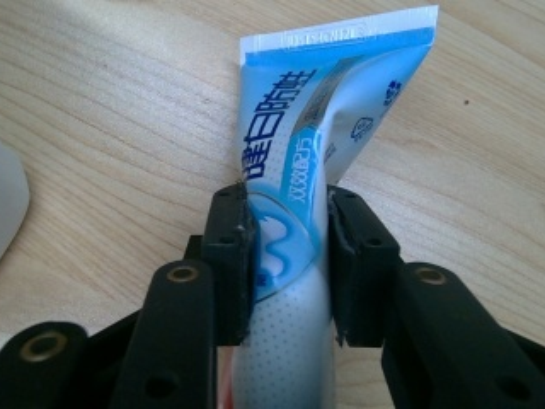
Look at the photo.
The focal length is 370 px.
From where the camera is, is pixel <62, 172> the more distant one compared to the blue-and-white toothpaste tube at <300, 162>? Yes
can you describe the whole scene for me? a black two-jaw gripper is squeezing a blue and white tube with dark blue characters printed on it. it's all over a light wood-grain surface, and part of a pale rounded object pokes in at the left edge.
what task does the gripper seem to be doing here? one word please grasping
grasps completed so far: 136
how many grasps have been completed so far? 136 grasps have been completed so far.
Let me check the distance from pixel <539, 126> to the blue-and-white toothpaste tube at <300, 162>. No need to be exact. 4 inches
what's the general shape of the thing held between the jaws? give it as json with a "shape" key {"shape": "tube"}
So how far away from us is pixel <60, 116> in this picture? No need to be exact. 5 inches
